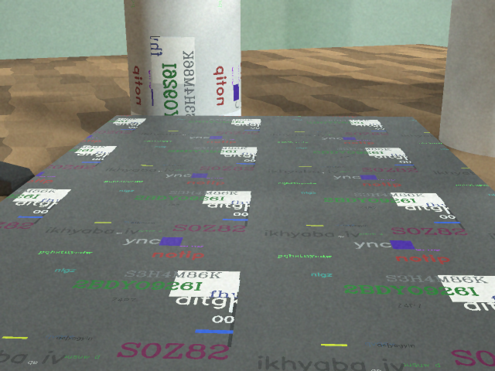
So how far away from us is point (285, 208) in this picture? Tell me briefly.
From where the picture was taken, point (285, 208) is about 15.8 cm away.
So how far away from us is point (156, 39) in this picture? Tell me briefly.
From where the picture was taken, point (156, 39) is about 27.7 cm away.
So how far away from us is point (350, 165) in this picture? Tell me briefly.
From where the picture was taken, point (350, 165) is about 19.7 cm away.
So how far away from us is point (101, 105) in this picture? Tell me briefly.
From where the picture was taken, point (101, 105) is about 40.6 cm away.
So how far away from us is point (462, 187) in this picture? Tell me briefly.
From where the picture was taken, point (462, 187) is about 17.5 cm away.
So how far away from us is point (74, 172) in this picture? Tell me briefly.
From where the picture was taken, point (74, 172) is about 19.1 cm away.
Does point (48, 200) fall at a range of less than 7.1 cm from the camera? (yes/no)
No
